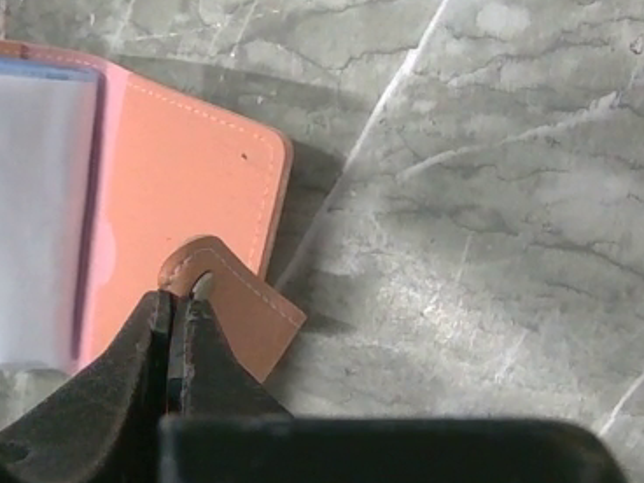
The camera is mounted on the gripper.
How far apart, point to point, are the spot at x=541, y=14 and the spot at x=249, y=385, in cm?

Approximately 10.1 centimeters.

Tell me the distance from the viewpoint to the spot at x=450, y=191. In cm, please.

Approximately 17.2 centimeters.

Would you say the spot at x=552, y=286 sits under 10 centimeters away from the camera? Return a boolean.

False

